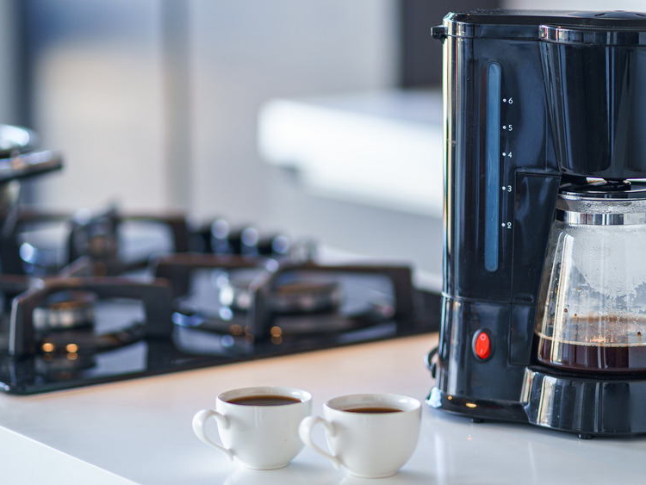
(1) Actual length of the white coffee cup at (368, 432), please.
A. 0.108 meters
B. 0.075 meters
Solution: B
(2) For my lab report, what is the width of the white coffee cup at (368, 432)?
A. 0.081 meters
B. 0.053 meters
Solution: B
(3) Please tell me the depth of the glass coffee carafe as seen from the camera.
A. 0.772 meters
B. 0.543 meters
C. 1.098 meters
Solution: C
